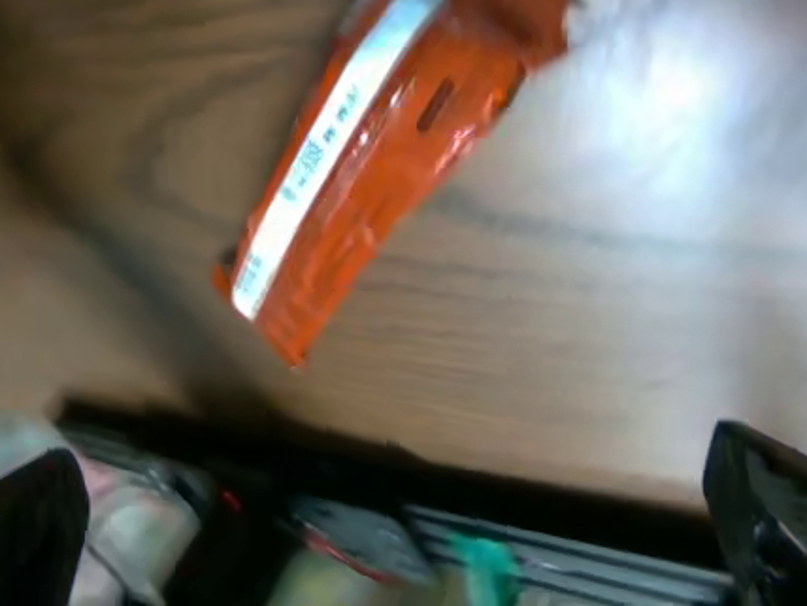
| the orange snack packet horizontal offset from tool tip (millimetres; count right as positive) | 14 |
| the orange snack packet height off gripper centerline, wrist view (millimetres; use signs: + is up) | 63 |
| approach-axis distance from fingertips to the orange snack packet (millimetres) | 62 |
